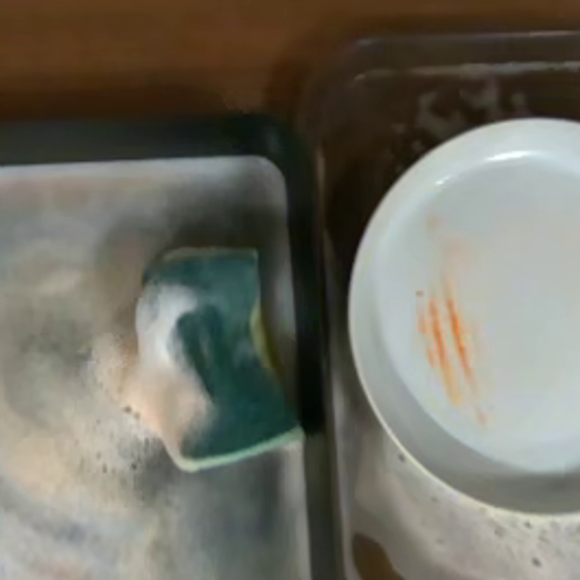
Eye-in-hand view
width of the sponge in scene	2 inches
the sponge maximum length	4 inches
